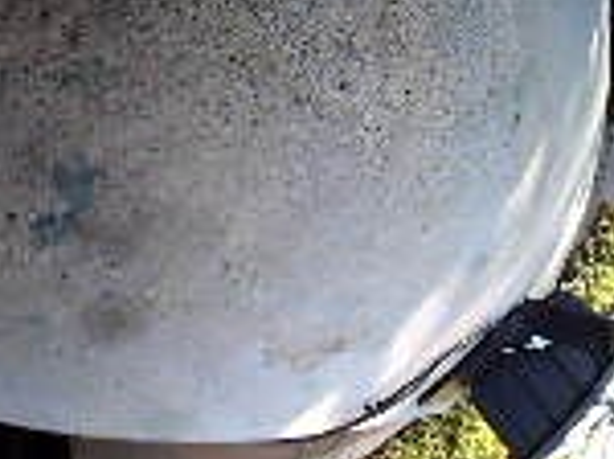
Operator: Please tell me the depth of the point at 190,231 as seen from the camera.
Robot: Around 89 mm
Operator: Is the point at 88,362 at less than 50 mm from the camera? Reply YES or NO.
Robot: NO
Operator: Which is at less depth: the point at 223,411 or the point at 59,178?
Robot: The point at 59,178
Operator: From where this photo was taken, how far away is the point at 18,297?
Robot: Around 67 mm
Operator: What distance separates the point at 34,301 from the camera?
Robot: Around 71 mm
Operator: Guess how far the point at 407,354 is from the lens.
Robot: Around 270 mm
